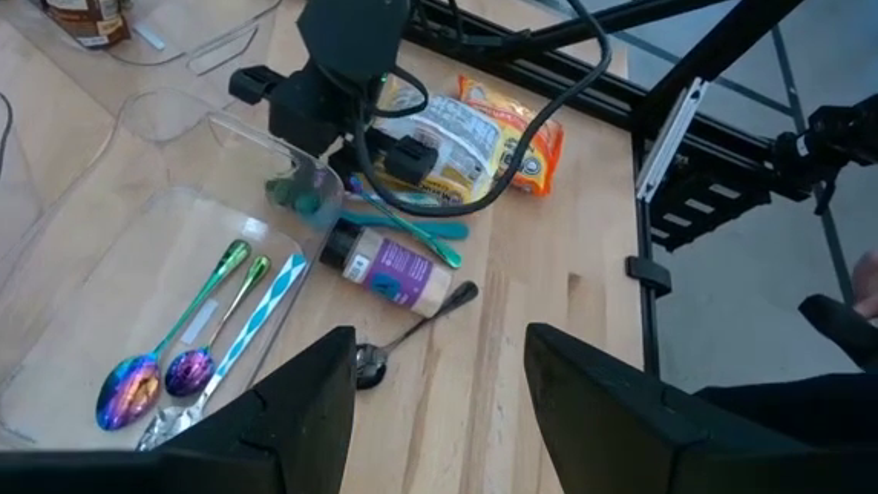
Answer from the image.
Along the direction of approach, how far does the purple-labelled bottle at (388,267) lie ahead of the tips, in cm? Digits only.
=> 29.0
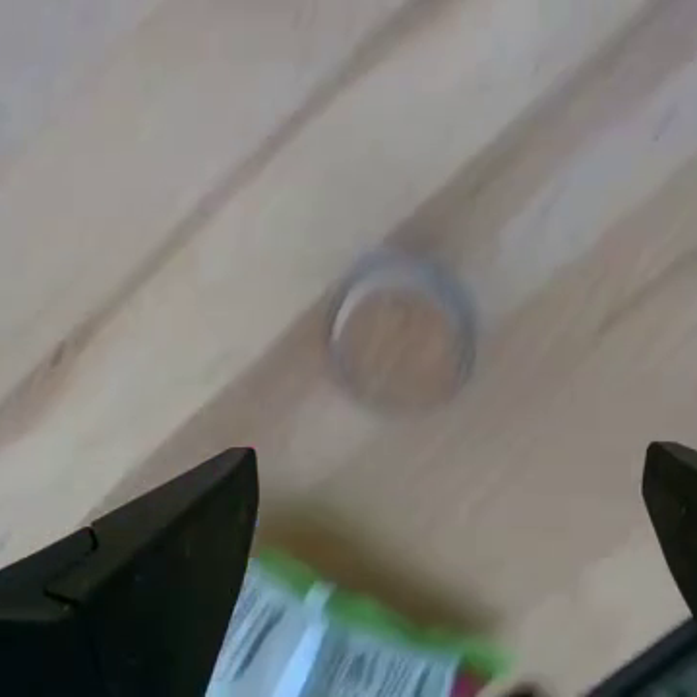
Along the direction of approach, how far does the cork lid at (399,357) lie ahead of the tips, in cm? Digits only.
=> 10.1
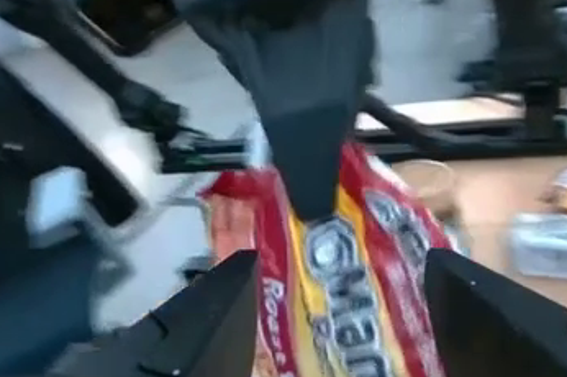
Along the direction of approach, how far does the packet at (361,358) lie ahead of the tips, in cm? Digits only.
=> 3.1
